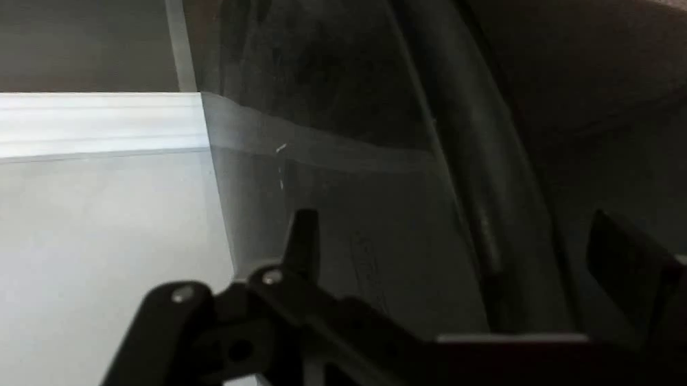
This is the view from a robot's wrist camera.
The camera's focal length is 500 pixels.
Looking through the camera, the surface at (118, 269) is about 17.6 inches away.
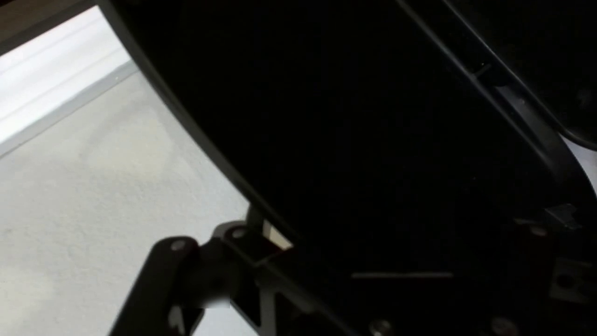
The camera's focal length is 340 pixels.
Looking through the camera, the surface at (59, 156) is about 9.3 inches away.
